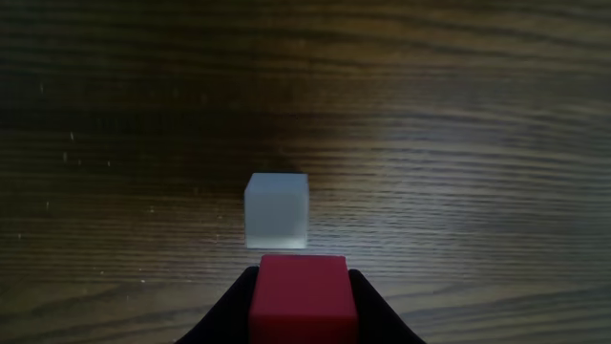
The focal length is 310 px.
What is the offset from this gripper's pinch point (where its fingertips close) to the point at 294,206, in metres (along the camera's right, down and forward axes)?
(-0.002, -0.022, 0.025)

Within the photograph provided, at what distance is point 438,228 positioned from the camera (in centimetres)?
15.8

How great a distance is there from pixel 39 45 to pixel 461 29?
184mm

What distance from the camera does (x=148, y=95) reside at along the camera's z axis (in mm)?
139

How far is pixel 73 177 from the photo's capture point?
5.83 inches

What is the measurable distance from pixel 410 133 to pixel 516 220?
0.243 ft

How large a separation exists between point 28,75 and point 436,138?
188 mm

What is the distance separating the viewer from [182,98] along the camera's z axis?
14.0 centimetres

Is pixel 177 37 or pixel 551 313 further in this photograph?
pixel 551 313

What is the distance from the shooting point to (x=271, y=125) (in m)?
0.14

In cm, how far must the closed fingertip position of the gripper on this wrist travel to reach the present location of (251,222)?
3.6

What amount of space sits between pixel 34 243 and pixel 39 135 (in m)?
0.06

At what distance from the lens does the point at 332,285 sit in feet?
0.26

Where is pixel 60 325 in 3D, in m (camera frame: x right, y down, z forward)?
(-0.133, 0.085, 0.170)

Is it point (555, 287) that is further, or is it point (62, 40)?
point (555, 287)

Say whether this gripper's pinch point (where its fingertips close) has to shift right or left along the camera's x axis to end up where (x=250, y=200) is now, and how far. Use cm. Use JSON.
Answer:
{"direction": "left", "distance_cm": 1.9}

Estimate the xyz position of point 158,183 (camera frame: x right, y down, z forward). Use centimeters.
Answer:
(-6.9, 0.5, 14.9)

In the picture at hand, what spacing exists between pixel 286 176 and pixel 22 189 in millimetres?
130

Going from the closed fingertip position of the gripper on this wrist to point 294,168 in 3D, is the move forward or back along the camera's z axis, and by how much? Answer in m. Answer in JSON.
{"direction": "forward", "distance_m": 0.052}

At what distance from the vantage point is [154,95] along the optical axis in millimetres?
139

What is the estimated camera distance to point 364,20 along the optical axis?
132mm

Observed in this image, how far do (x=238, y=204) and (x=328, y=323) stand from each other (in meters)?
0.09

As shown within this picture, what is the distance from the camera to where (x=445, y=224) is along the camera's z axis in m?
0.16

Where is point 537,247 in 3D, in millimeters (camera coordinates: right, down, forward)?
(126, 40, 162)

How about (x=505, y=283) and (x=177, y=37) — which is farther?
(x=505, y=283)
